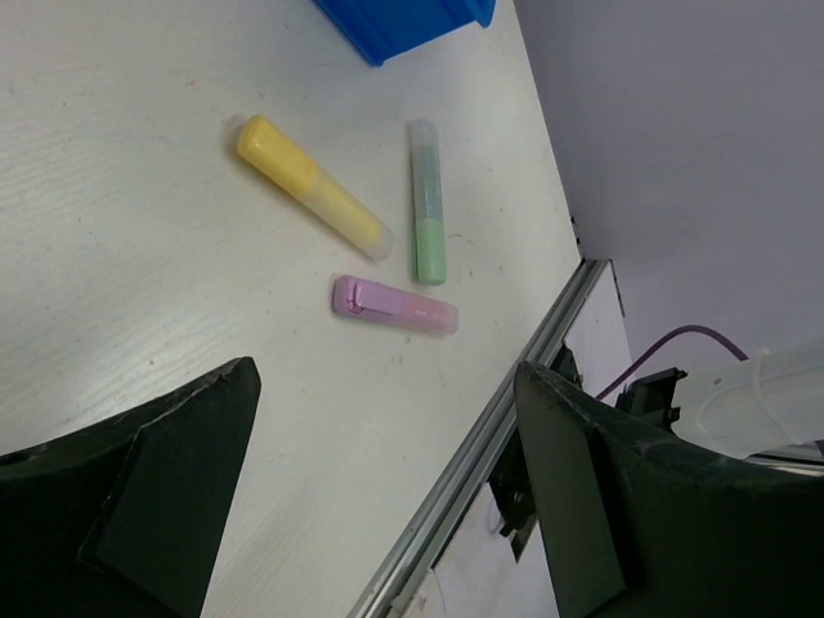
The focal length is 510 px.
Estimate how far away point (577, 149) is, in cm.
62.2
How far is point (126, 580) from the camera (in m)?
0.080
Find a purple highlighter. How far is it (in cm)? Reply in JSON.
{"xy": [362, 299], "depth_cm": 30.0}
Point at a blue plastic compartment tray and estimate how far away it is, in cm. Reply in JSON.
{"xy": [384, 28], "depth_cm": 30.8}
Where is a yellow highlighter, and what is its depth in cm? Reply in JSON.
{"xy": [264, 147], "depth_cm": 25.0}
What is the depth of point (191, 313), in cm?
23.5
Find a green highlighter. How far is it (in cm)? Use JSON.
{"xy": [430, 238], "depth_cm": 35.7}
